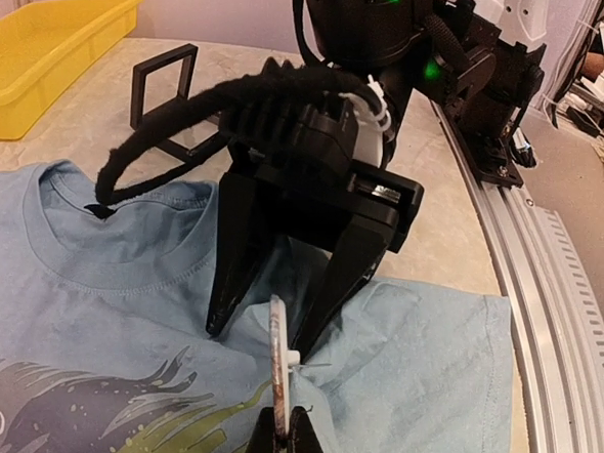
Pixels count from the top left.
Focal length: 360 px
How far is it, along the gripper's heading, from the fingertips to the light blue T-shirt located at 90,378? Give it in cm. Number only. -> 5.6
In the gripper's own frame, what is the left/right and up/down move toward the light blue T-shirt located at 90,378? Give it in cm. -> 10.1 to the left, 5.2 down
